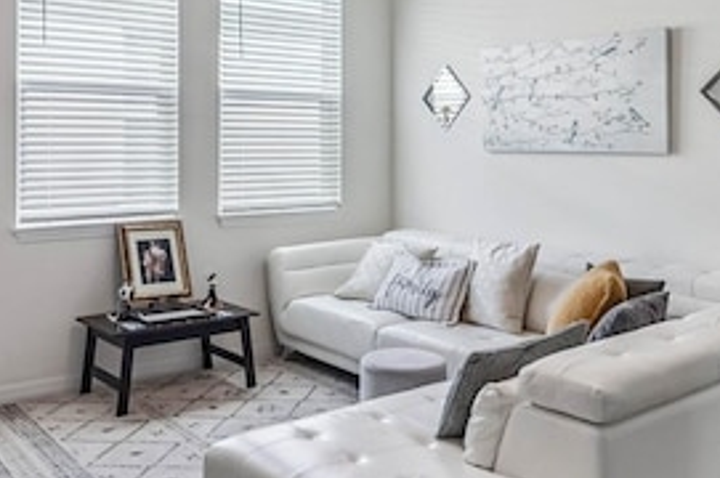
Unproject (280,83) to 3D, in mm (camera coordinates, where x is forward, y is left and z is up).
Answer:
(5264, 513, 999)

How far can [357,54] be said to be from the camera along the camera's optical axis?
563 cm

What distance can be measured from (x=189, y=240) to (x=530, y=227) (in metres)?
2.01

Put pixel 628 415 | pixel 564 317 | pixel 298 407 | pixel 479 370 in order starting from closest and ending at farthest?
pixel 628 415
pixel 479 370
pixel 564 317
pixel 298 407

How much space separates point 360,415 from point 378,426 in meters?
0.12

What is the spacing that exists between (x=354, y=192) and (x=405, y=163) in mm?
411

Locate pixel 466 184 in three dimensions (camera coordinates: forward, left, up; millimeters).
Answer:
(5282, -669, 351)

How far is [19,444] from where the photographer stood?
3.76m

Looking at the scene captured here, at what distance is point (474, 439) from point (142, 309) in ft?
8.89

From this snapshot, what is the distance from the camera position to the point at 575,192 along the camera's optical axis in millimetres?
4629

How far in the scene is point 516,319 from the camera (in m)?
4.20

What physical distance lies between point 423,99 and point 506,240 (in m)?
1.17

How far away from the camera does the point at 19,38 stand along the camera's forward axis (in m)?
4.28

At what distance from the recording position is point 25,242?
4375 millimetres

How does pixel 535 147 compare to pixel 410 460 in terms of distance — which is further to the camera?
pixel 535 147

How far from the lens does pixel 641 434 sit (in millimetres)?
2133

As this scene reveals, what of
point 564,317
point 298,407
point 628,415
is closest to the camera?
point 628,415

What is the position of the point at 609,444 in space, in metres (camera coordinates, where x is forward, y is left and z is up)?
(2.06, -0.60, -0.49)

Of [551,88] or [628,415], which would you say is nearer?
[628,415]

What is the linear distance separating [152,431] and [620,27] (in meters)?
3.10

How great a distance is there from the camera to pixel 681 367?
2.26 metres

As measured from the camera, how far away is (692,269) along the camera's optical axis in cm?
394

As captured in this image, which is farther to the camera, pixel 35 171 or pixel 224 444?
pixel 35 171
